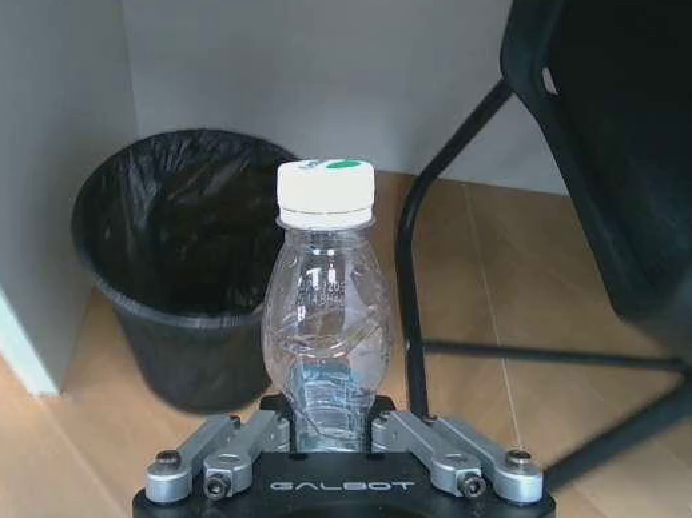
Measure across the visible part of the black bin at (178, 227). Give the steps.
Physical span ≈ 29.9 cm
Endpoints: (159, 394), (190, 130)
Span in pixels = sqrt((190 - 159)^2 + (394 - 130)^2) = 266 px
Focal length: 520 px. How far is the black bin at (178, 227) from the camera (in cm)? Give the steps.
Distance from the camera = focal length * physical span / span in pixels = 520 * 29.9 / 266 = 58.5 cm
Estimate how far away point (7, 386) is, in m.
0.61
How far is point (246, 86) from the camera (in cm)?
84.2
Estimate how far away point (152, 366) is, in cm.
54.5
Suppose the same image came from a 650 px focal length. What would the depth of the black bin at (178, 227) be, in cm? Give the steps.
Distance from the camera = focal length * physical span / span in pixels = 650 * 29.9 / 266 = 73.1 cm
